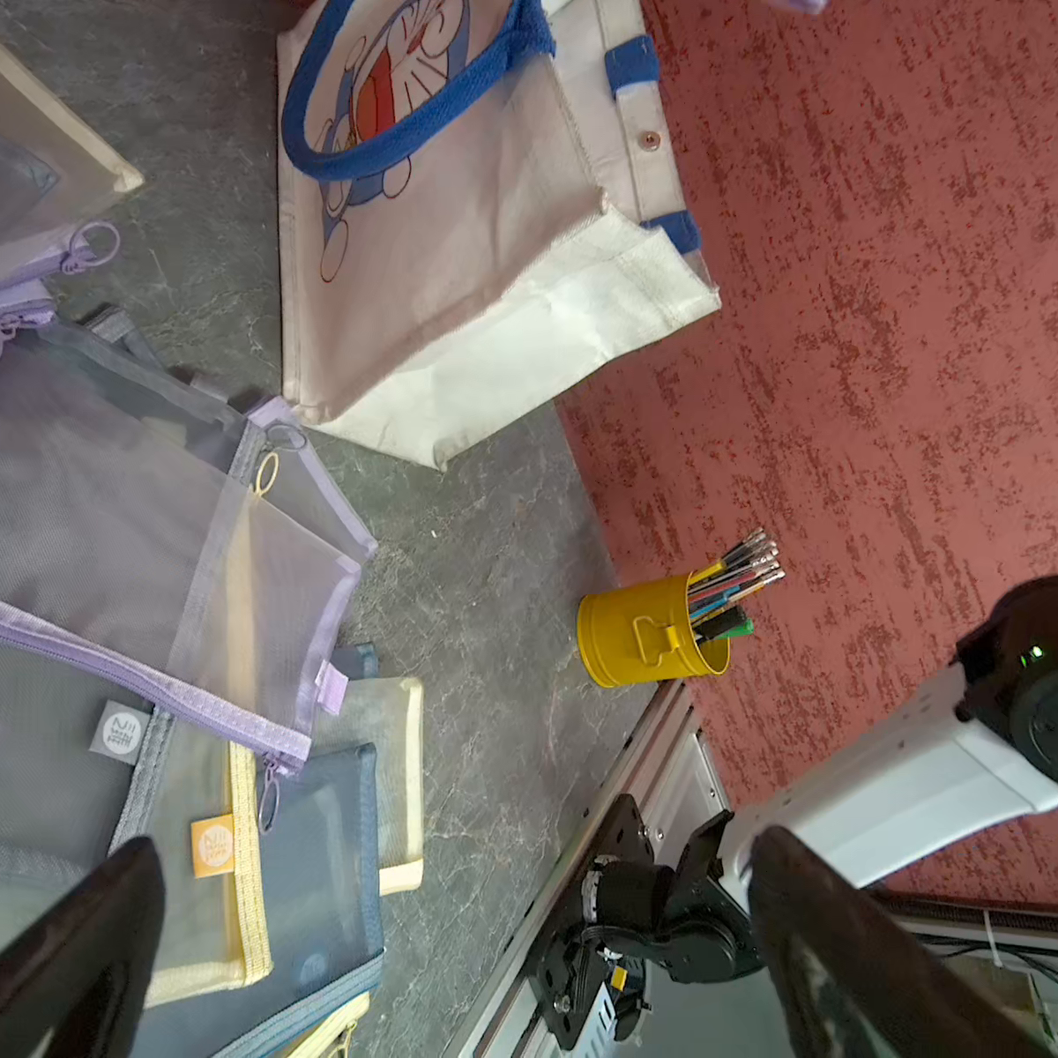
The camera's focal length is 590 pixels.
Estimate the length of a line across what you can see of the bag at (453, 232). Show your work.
Actual size ≈ 29.0 cm
Opposite edges: (279, 235), (695, 228)
Apparent size = √((695 − 279)² + (235 − 228)²) = 416 px
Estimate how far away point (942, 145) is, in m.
0.496
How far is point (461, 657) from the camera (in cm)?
46.6
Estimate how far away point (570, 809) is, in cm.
52.0
